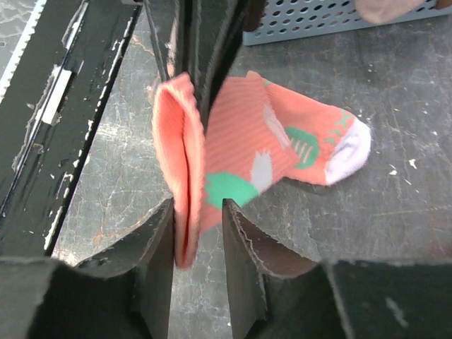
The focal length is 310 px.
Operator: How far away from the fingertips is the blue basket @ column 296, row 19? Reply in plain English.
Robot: Around 27.6 cm, I'd say.
